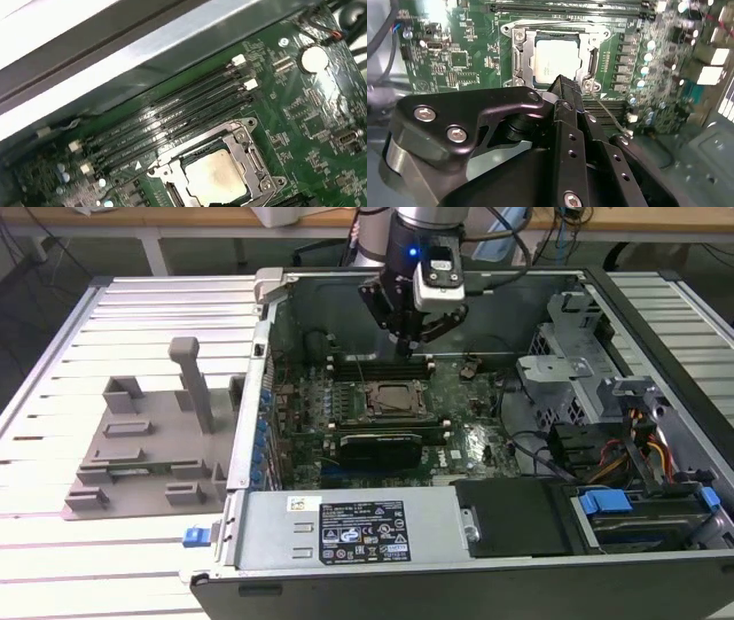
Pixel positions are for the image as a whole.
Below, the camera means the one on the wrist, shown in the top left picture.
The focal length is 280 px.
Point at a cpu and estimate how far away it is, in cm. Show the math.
Position in the image: (218, 179)
Endpoints: (190, 192), (237, 169)
Span in the image = √((237 − 190)² + (192 − 169)²) = 52 px
True span ≈ 4.5 cm
Distance from the camera = focal length × true span ÷ span in the image = 280 × 4.5 ÷ 52 = 24.2 cm
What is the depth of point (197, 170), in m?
0.232
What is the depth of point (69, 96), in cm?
8.6
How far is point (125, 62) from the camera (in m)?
0.084
